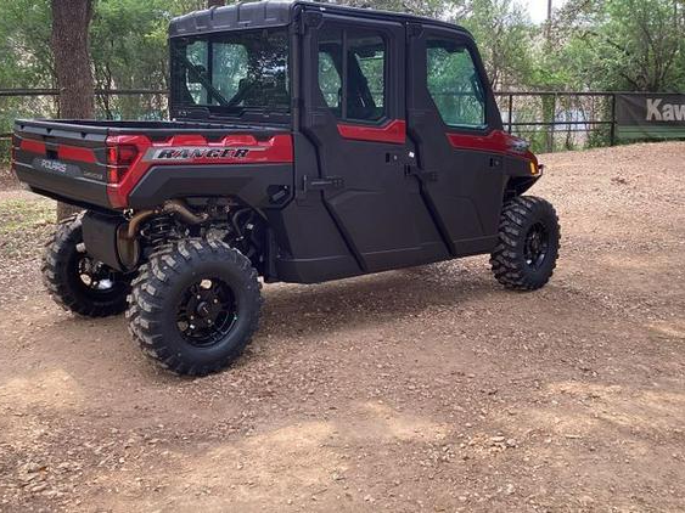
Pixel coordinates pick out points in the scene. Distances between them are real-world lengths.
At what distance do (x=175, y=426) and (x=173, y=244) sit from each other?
1107mm

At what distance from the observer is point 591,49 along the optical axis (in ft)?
73.0

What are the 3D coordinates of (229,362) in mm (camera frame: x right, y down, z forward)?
(-664, 624, 4658)

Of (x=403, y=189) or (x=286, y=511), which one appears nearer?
(x=286, y=511)

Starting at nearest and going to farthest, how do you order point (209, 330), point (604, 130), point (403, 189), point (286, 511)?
point (286, 511), point (209, 330), point (403, 189), point (604, 130)

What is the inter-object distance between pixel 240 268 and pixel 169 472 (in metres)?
1.48

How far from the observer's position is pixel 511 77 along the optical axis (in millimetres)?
25133

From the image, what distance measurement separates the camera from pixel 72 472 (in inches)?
136

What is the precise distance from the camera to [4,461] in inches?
139

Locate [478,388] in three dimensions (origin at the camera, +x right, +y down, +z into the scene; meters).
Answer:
(0.75, 0.73, 4.44)

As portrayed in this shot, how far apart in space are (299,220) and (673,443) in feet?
8.07

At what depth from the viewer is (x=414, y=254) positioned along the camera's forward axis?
18.8 feet

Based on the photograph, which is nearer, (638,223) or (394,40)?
(394,40)

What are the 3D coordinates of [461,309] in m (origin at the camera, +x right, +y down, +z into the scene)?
(0.89, 0.39, 5.97)

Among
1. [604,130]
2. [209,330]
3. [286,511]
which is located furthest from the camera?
[604,130]

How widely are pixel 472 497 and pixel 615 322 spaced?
9.65 feet

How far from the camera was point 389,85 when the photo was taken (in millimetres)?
5320

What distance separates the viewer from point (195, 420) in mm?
3996

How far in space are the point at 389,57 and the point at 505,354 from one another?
81.8 inches

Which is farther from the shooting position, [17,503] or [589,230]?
[589,230]

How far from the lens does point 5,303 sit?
20.1 feet

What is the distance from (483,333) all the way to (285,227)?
1.55m

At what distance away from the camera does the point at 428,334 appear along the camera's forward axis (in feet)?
17.6
